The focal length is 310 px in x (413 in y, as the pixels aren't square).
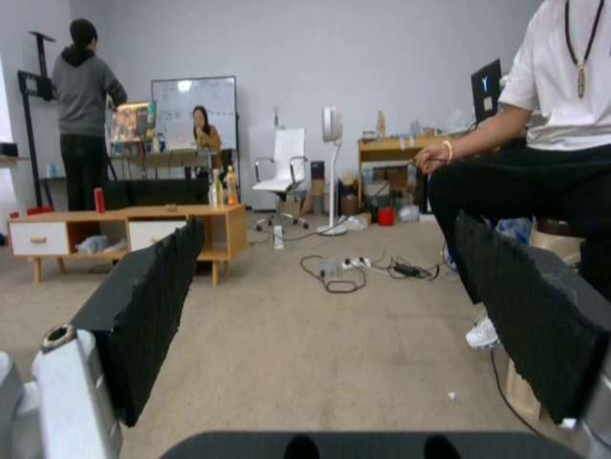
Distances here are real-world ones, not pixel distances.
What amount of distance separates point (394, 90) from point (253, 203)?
8.448 ft

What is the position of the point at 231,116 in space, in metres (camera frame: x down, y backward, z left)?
(-1.360, -5.083, 1.250)

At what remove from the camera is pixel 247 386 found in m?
1.142

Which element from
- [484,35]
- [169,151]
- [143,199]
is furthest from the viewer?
[484,35]

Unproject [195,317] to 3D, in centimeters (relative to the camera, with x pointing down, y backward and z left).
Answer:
(36.4, -165.7, 60.7)

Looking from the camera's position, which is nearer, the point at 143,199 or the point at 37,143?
the point at 143,199

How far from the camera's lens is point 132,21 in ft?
16.806

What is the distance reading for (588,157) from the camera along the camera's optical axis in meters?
0.858

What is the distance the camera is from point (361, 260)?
236.9 centimetres

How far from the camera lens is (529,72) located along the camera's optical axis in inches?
41.39

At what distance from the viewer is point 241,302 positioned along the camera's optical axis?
1.833 meters

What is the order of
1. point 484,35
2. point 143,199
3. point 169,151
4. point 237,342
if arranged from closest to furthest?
point 237,342, point 143,199, point 169,151, point 484,35

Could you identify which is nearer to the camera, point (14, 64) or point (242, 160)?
point (14, 64)

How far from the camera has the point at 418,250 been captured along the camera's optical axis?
2607 mm

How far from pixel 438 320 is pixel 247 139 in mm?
4306

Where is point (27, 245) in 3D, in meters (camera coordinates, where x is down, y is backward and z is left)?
(0.101, -2.203, 2.023)

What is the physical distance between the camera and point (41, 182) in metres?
3.807

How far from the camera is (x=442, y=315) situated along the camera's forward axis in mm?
1578

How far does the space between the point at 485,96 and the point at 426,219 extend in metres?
1.843

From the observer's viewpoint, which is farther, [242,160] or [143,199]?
[242,160]

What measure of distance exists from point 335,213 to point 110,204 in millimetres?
2343

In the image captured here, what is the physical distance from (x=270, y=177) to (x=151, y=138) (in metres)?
1.438

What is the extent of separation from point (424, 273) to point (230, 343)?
1.361m
